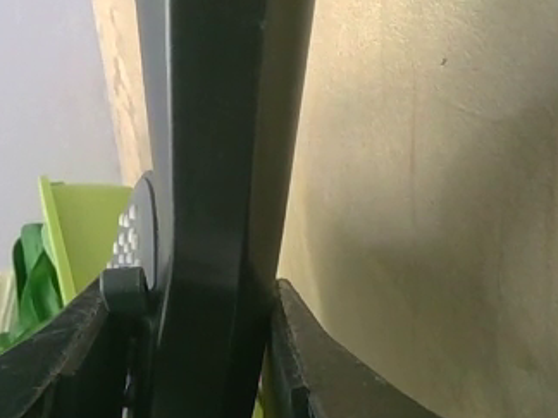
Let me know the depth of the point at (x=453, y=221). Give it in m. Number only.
0.154
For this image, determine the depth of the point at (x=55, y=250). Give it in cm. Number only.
35.8
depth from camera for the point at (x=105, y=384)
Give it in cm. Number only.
9.6
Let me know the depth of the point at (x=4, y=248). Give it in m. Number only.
0.615
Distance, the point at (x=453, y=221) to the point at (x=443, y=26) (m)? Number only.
0.043
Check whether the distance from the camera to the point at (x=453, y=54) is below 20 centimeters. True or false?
true
